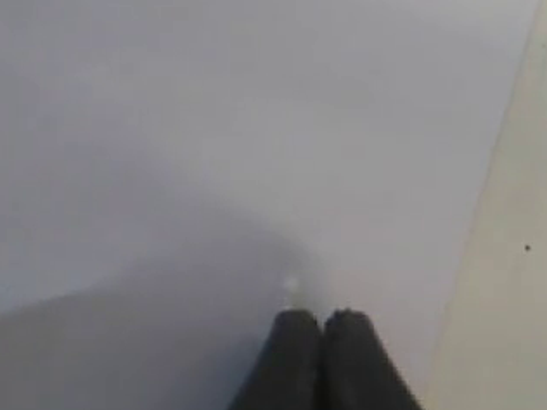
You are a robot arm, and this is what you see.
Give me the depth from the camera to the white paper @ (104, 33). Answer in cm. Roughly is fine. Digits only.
11
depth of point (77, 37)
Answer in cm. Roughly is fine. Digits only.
11
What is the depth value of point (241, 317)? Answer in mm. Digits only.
123
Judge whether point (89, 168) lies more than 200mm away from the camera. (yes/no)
no
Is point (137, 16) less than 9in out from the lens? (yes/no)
yes
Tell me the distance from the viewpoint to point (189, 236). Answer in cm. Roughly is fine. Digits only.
12
